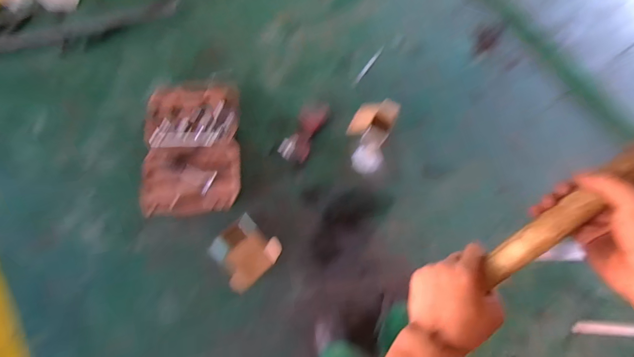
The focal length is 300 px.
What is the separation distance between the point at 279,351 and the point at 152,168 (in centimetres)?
91.4

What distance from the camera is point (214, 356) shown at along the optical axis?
1.137 meters

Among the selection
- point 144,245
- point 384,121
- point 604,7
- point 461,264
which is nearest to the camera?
point 461,264

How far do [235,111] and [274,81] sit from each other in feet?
0.751

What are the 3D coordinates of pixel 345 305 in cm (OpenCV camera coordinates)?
(11.7, 51.2, 121.4)

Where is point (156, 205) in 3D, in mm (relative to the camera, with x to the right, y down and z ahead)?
(-690, 118, 1293)

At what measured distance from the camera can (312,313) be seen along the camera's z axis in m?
1.223

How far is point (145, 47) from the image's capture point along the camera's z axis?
1.680 m

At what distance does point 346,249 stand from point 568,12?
205.7 cm

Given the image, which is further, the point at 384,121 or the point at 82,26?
the point at 82,26

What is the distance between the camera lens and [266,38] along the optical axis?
5.052 feet

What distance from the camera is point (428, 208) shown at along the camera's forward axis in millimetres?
1363

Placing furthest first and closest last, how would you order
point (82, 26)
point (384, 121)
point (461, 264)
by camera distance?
point (82, 26) → point (384, 121) → point (461, 264)

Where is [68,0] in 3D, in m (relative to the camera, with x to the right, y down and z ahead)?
(-1.221, -0.875, 1.478)

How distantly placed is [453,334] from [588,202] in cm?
19.2

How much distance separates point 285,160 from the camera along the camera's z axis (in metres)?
1.326

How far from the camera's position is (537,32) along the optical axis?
5.317 ft

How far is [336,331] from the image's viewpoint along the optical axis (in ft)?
3.809

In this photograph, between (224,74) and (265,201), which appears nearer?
(265,201)

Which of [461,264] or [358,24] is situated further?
[358,24]

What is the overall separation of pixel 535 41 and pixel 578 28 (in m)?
0.537

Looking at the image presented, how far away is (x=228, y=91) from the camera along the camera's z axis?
1426 millimetres

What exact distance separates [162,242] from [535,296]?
1.554 metres
